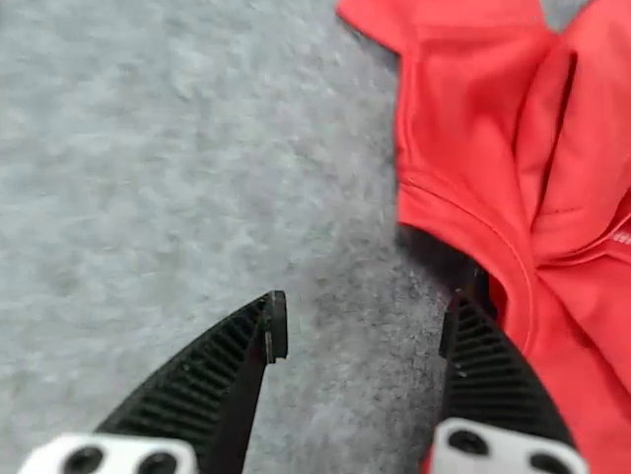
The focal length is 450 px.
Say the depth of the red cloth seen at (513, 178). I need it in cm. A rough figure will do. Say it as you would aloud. nineteen centimetres
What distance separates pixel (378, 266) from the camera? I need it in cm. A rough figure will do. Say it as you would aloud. nineteen centimetres
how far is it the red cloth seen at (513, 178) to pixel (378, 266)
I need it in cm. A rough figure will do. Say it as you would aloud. seven centimetres
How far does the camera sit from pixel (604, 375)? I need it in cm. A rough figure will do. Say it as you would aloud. nineteen centimetres
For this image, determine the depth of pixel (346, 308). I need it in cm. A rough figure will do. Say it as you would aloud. eighteen centimetres
